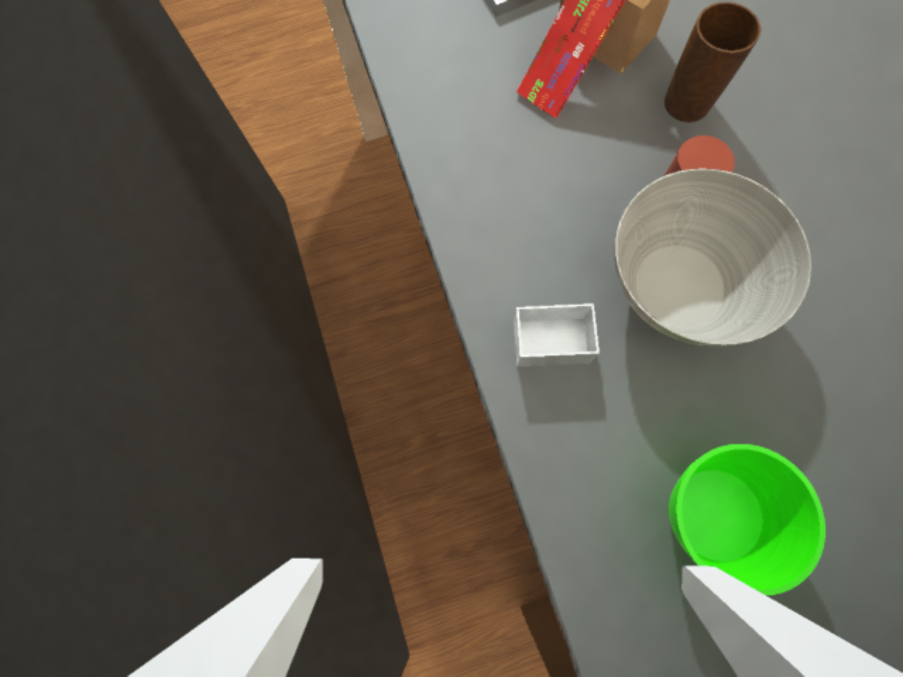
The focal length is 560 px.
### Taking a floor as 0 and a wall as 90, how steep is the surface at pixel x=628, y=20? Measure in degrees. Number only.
90

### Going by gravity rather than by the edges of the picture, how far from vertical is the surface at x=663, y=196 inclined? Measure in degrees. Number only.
21

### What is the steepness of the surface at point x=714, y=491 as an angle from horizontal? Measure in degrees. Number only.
0

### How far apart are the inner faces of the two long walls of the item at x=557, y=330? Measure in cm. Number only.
4.1

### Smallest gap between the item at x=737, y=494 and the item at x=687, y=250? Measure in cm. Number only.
7.6

